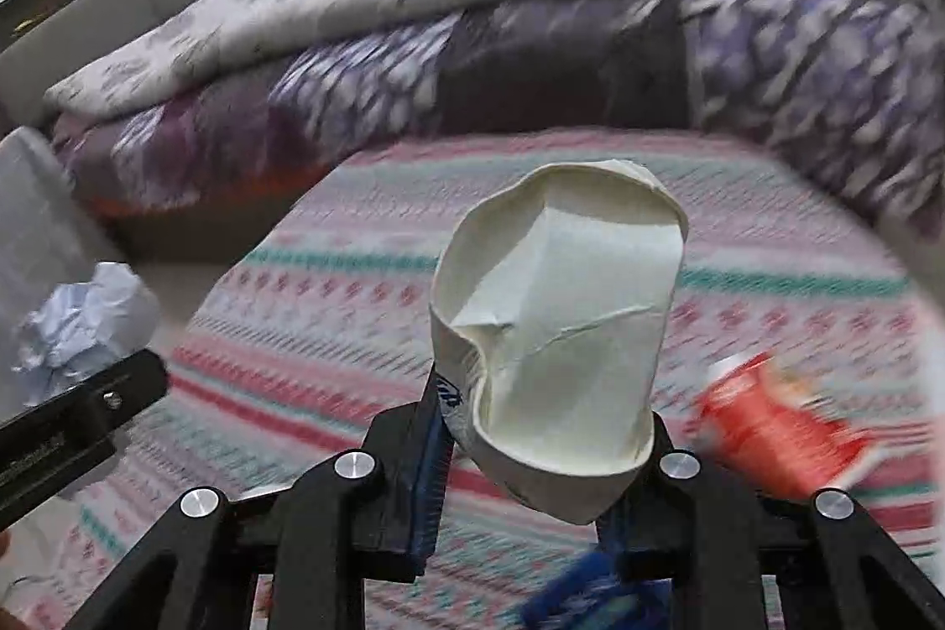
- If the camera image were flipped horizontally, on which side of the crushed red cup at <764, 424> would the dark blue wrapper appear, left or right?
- Right
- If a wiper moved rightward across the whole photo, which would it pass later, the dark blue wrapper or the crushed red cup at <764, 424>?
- The crushed red cup
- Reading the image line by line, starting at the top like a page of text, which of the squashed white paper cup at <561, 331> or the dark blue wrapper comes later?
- The dark blue wrapper
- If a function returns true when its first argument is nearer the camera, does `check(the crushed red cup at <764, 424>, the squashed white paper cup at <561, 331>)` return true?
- No
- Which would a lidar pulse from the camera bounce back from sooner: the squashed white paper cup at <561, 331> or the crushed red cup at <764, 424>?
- The squashed white paper cup
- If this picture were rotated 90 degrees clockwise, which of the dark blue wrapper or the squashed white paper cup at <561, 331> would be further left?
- The dark blue wrapper
